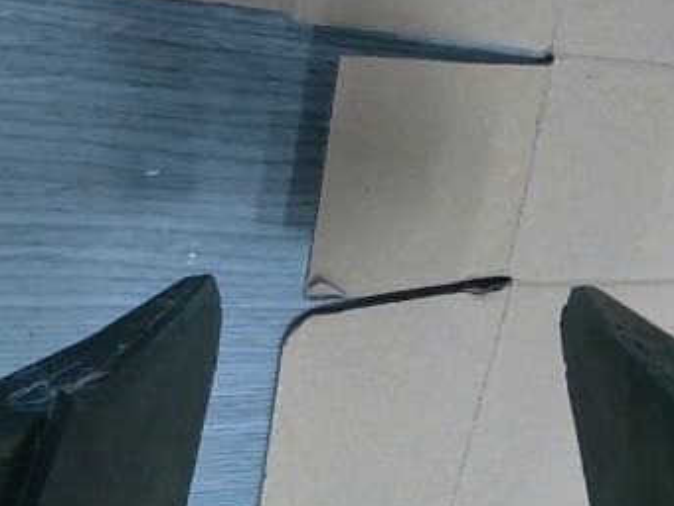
(1) Can you tell how far the spot at pixel 542,283 is from the camera? Round it.
Solution: Approx. 0.21 m.
(2) Can you tell how far the spot at pixel 321,259 is from the camera? Round it.
Solution: Approx. 0.19 m.
(3) Can you tell how far the spot at pixel 50,70 is from the camera? Round it.
Solution: Approx. 0.15 m.
(4) Can you tell how far the spot at pixel 408,404 is from the camera? Round it.
Solution: Approx. 0.22 m.
(5) Can you tell how far the spot at pixel 637,325 is from the camera? Round it.
Solution: Approx. 0.12 m.
